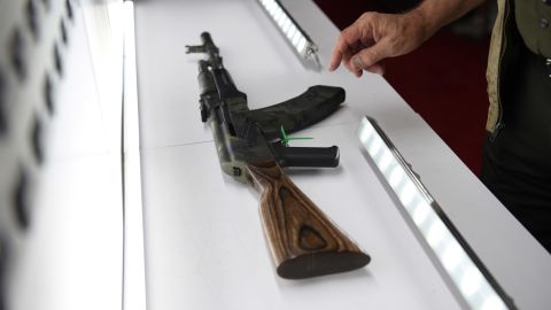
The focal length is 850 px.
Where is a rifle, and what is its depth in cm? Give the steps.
Location: (266, 161)
Edges: (207, 32), (331, 271)
Size in the image = √((331 - 207)² + (271 - 32)²) = 269 px
Real size ≈ 45.0 cm
Distance = focal length × real size / size in the image = 850 × 45.0 / 269 = 142.2 cm
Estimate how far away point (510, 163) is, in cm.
167.7
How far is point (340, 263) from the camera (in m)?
1.239
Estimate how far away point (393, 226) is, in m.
1.360
